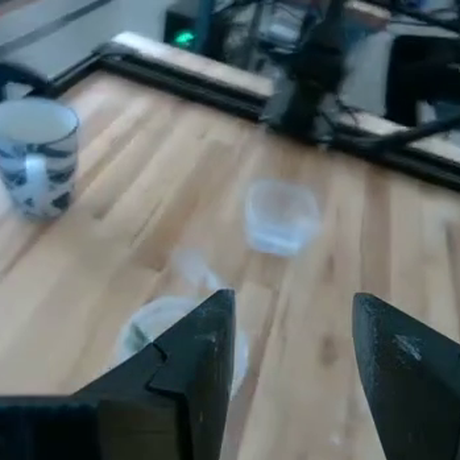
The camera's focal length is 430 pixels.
Q1. wrist view, how much up or down to line the jaws with the cup at (x=30, y=125), in meters? Return JSON. Count up as positive.
A1. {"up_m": 0.019}

Q2. The gripper needs to line up with the cup at (x=30, y=125); what side-to-side move does that take, in meters? Return JSON. Use signs: + is right.
A2. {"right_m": -0.244}

Q3. how far do I still have to push forward to be even with the cup at (x=30, y=125)
Measure in meters. Return JSON.
A3. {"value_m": 0.344}

